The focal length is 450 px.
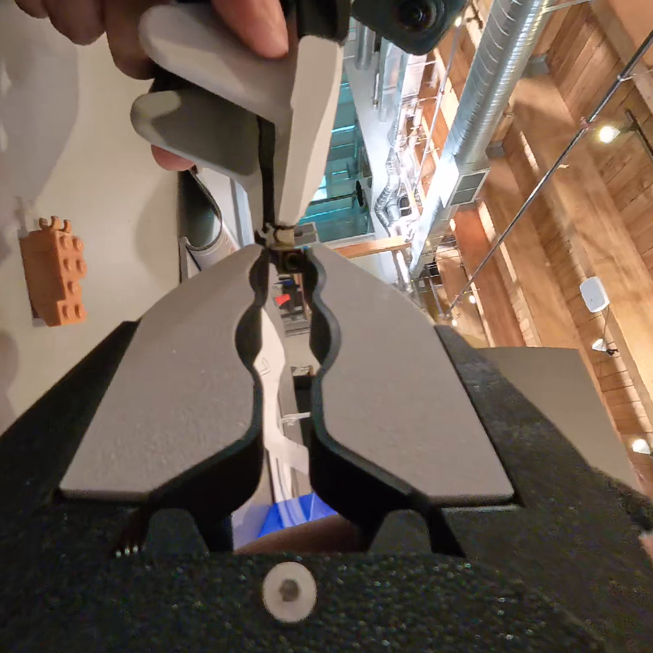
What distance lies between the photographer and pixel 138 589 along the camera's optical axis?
5.1 centimetres

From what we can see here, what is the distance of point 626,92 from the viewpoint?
133.47 inches

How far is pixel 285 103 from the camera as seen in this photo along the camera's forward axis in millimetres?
126

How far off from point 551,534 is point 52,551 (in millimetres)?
64

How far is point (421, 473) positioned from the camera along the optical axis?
0.07 meters

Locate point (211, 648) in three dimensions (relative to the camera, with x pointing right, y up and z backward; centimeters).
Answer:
(-1.2, -3.2, -4.8)

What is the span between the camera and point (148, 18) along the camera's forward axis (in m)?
0.12

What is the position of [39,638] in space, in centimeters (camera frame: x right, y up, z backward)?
(-2.9, -3.1, -4.7)

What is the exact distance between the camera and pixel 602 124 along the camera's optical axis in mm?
3619

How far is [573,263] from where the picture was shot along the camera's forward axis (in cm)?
459.9

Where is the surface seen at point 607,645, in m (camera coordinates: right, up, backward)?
(0.030, -0.034, -0.056)

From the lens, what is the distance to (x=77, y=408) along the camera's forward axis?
7.3cm

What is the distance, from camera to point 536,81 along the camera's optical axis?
13.747ft
